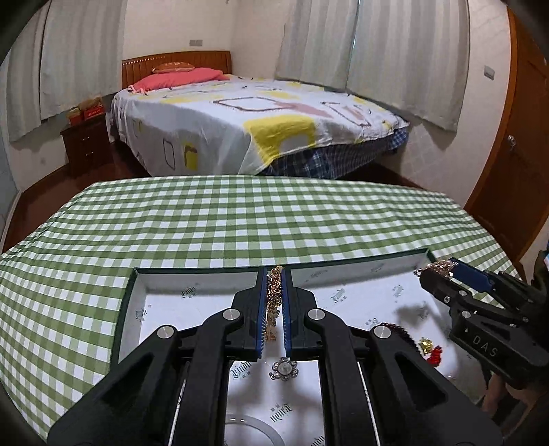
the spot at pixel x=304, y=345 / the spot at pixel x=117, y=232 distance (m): 0.31
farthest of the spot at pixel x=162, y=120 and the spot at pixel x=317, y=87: spot at pixel x=317, y=87
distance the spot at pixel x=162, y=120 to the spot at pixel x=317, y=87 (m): 1.34
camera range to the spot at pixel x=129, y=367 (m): 0.04
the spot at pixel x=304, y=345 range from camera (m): 0.07
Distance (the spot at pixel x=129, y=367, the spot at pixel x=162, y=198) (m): 0.33
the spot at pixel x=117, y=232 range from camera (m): 0.26
